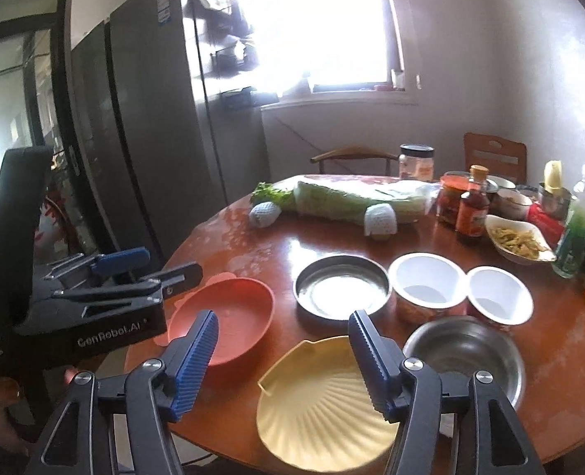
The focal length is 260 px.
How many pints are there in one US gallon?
8 pints
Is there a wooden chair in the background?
Yes, there is a wooden chair in the background.
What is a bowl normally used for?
A bowl is normally used for holding food such as soup, cereal or salad.
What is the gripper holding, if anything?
Nothing
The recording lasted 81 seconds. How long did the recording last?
81 seconds
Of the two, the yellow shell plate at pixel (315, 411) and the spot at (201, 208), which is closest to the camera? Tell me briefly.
The yellow shell plate at pixel (315, 411), by the look of it.
